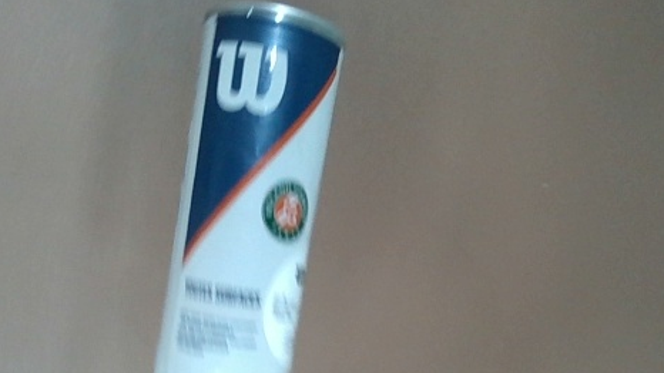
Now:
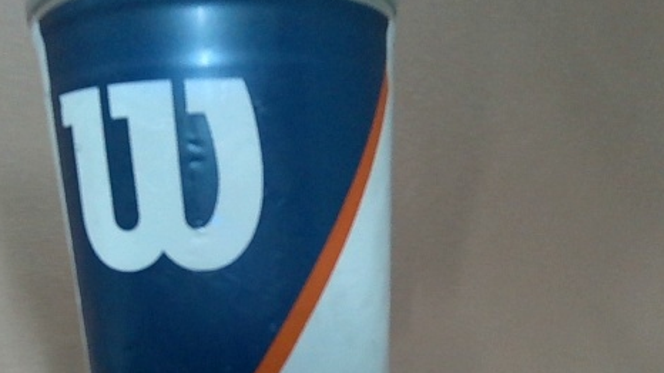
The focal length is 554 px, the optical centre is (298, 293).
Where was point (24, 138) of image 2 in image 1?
[153, 58]
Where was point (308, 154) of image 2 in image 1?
[303, 80]
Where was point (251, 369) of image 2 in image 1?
[268, 148]
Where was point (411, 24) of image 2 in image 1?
[342, 60]
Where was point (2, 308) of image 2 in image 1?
[117, 137]
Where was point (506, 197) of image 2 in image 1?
[371, 153]
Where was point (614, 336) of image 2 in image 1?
[411, 239]
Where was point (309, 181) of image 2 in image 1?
[301, 89]
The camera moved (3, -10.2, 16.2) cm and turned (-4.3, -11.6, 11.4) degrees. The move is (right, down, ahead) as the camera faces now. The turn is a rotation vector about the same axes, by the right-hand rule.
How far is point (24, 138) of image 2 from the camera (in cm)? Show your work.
In image 1: (153, 58)
Lens distortion: small
Corrected for the turn = (153, 58) rotated by (4.3, 11.6, -11.4) degrees = (218, 41)
Shift in x = 218 - 24 = 194 px
Pixels from centre = 218 - 298 = -80 px
Depth = (focal length · move right - pixels from centre · move ahead) / shift = (554 · 3 - (-80) · 16.2) / 194 = (1662 - (-1296)) / 194 = 2958 / 194 = 15.2 cm
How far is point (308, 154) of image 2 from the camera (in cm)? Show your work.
In image 1: (303, 80)
Lens distortion: small
Corrected for the turn = (303, 80) rotated by (4.3, 11.6, -11.4) degrees = (369, 19)
Shift in y = 19 - 154 = -135 px
Pixels from centre = 19 - 293 = -274 px
Depth = (focal length · move down - pixels from centre · move ahead) / shift = (554 · (-10.2) - (-274) · 16.2) / (-135) = (-5650.8 - (-4438.8)) / (-135) = -1212 / (-135) = 9.0 cm
